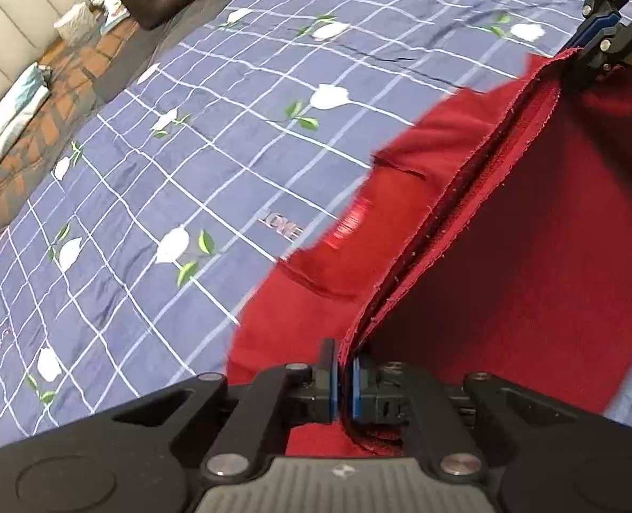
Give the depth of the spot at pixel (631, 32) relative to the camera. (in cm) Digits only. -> 12.2
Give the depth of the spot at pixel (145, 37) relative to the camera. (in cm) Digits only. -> 86.4
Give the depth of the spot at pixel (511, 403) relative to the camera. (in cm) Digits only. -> 8.0
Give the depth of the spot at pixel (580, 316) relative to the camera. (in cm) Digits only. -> 24.0
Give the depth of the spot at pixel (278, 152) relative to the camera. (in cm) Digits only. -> 45.7
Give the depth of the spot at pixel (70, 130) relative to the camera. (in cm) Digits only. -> 77.6
